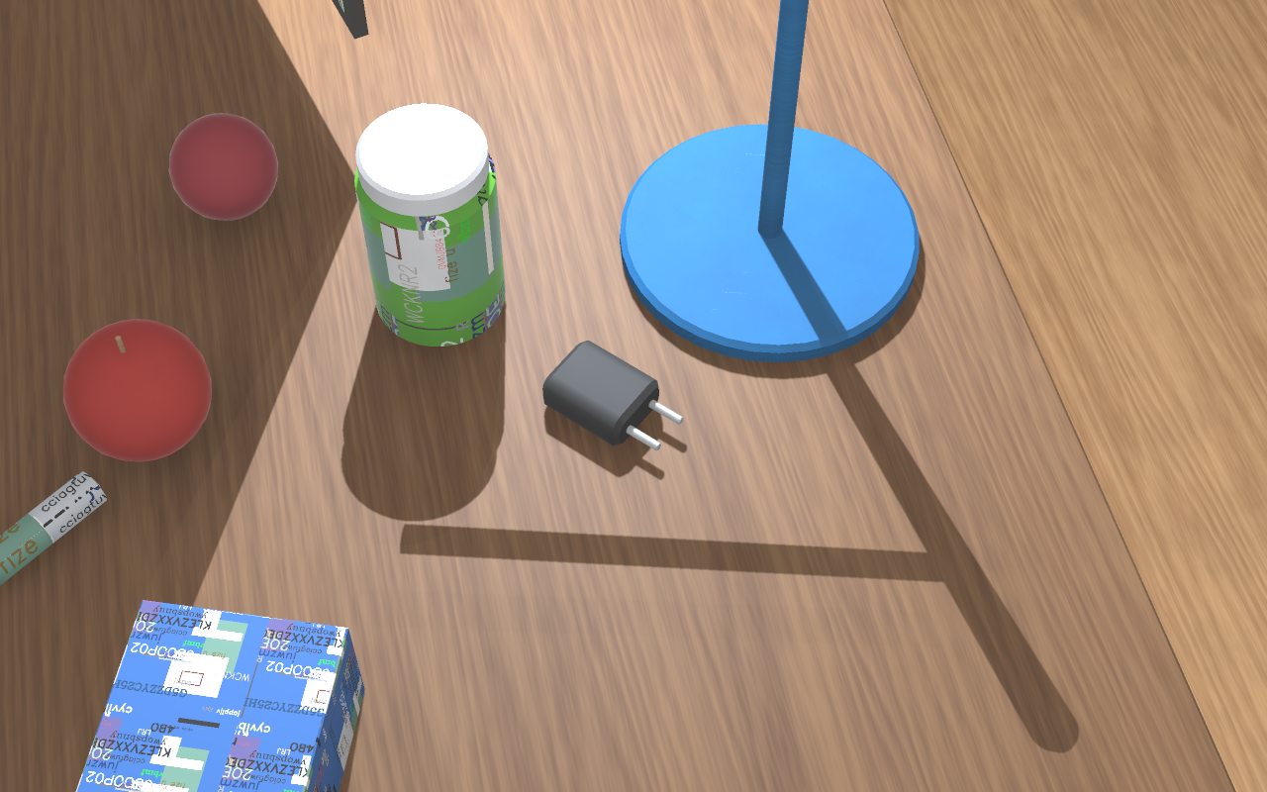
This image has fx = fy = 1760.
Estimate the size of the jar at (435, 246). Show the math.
Actual size ≈ 12.5 cm
Edges: (412, 105), (452, 344)
Size in pixels = √((452 − 412)² + (344 − 105)²) = 242 px
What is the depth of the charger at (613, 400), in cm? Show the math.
Actual size ≈ 3.9 cm
Edges: (594, 433), (634, 367)
Size in pixels = √((634 − 594)² + (433 − 367)²) = 77 px
Depth = focal length × actual size / size in pixels = 1760 × 3.9 / 77 = 89.1 cm
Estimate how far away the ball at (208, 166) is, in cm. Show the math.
Actual size ≈ 5.5 cm
Edges: (169, 166), (277, 166)
Size in pixels = 277 − 169 = 108 px
Depth = focal length × actual size / size in pixels = 1760 × 5.5 / 108 = 89.6 cm
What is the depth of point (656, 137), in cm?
99.1
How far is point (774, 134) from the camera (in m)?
0.867
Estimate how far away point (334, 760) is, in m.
0.748
